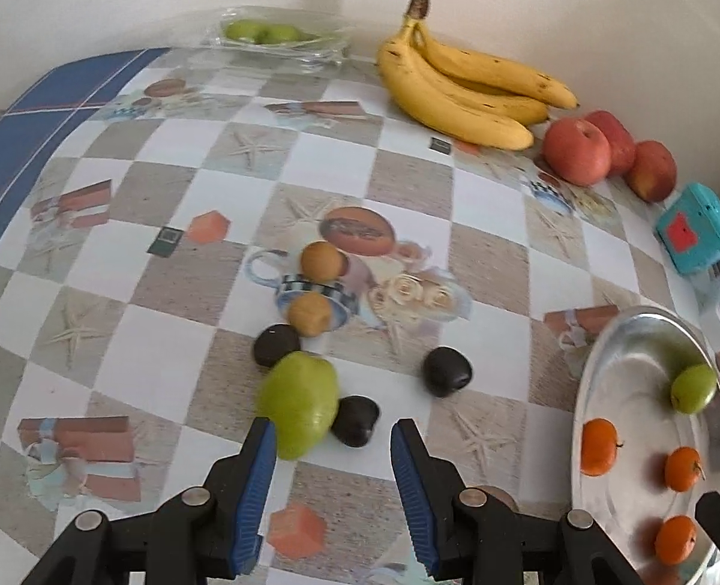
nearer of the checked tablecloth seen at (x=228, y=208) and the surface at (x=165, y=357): The surface at (x=165, y=357)
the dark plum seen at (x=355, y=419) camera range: 6.8 in
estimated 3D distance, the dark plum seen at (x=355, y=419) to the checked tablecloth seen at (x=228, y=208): 6.8 in
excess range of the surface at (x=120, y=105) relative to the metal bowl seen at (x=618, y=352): 3.1 in
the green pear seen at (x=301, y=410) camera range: 6.2 in
